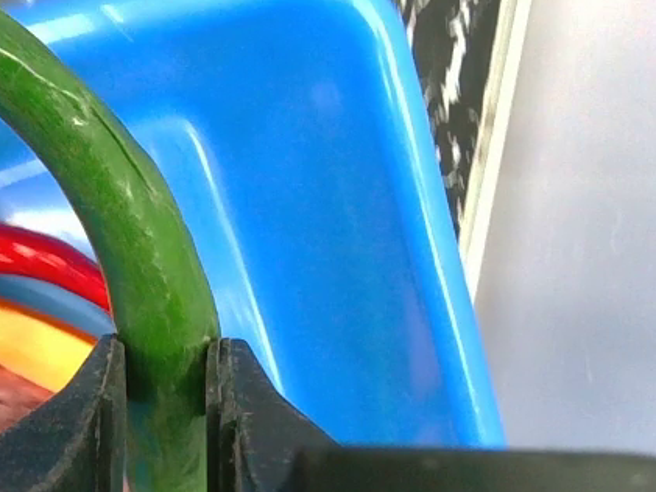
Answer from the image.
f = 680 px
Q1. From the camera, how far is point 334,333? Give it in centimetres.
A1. 31.7 centimetres

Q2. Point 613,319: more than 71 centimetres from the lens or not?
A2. no

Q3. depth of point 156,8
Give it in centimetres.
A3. 19.2 centimetres

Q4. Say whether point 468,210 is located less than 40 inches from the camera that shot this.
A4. yes

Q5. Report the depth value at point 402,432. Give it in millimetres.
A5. 298 millimetres

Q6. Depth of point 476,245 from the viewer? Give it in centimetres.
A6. 45.0 centimetres

